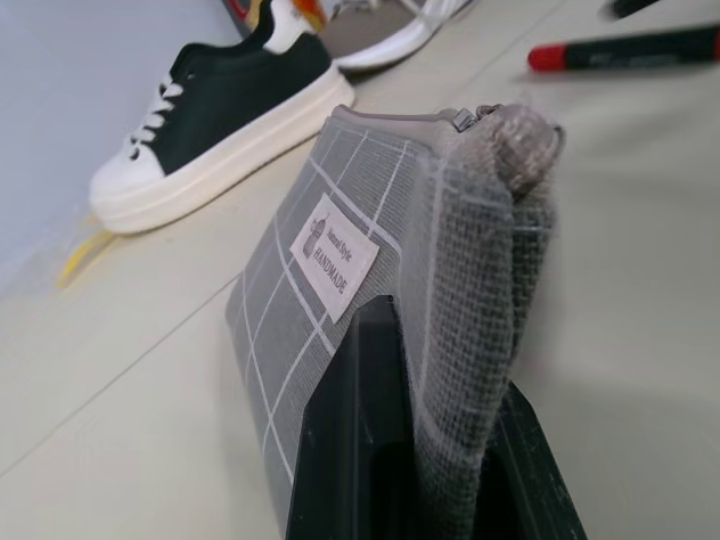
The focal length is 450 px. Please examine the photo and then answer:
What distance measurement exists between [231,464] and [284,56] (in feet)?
1.112

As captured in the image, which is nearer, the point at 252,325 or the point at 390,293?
the point at 390,293

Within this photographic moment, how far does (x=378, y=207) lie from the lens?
4.71 inches

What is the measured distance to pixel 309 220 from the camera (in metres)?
0.158

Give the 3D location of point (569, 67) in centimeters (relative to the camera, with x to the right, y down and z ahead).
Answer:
(14.1, -13.7, 30.2)

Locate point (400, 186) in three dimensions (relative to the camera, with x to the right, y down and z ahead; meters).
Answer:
(0.010, -0.021, 0.114)

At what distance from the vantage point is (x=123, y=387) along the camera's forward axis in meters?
0.240

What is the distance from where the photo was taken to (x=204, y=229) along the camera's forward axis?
36.5 cm

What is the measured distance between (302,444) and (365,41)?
0.481 metres

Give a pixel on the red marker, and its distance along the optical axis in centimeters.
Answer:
(546, 57), 31.5 centimeters

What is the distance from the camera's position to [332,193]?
0.491ft

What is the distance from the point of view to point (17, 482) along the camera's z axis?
0.217 meters

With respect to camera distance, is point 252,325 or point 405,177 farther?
point 252,325

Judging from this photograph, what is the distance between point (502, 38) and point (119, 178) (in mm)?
367

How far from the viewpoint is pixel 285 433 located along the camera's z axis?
122mm

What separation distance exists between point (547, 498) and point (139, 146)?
1.376 feet

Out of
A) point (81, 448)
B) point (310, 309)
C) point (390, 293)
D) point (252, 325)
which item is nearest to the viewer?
point (390, 293)

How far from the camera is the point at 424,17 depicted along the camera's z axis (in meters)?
0.491
